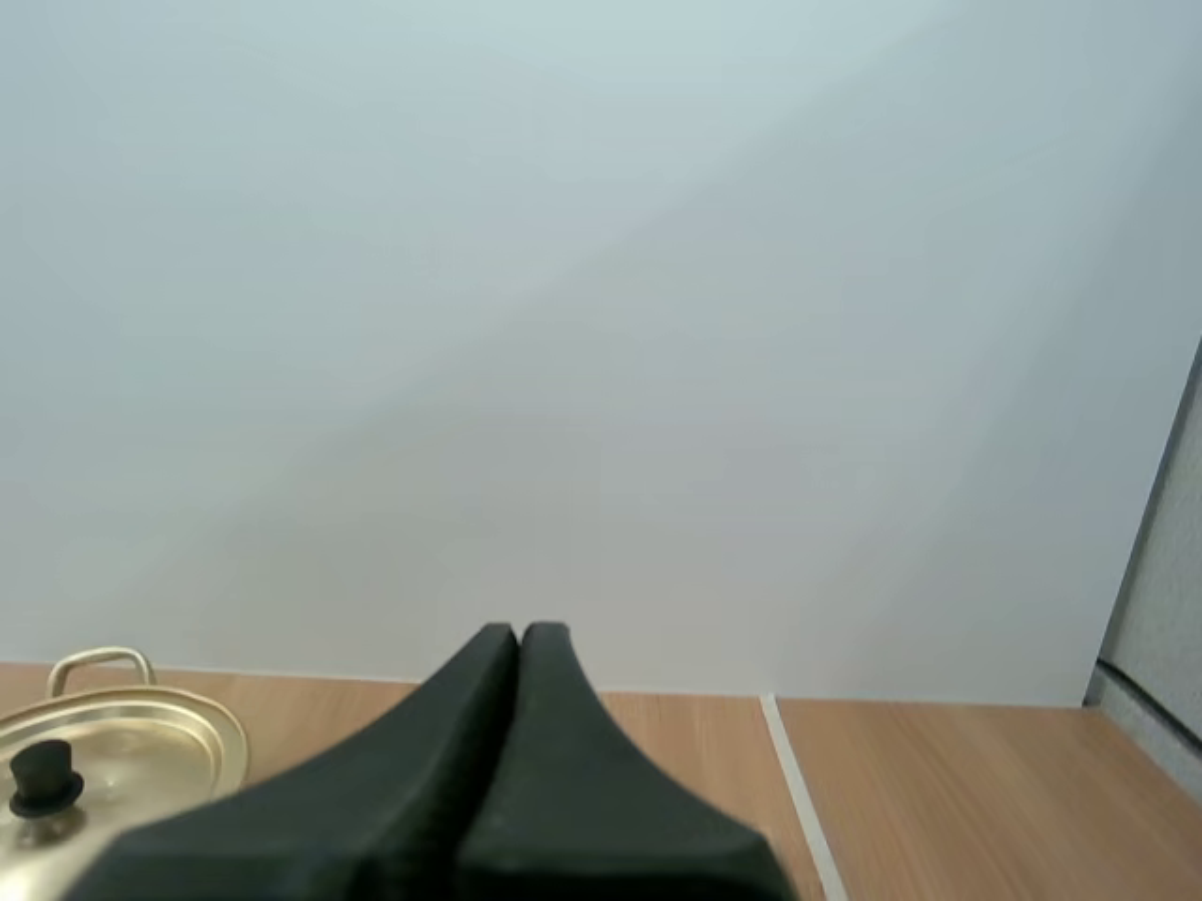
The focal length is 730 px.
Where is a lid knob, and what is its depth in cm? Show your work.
Location: (47, 783)
Opposite edges: (46, 740), (46, 815)
Span in the image = 815 − 740 = 75 px
True span ≈ 3.3 cm
Distance = focal length × true span / span in the image = 730 × 3.3 / 75 = 32.1 cm
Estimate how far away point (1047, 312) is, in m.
0.48
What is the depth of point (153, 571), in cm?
52.9
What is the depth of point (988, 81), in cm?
42.8
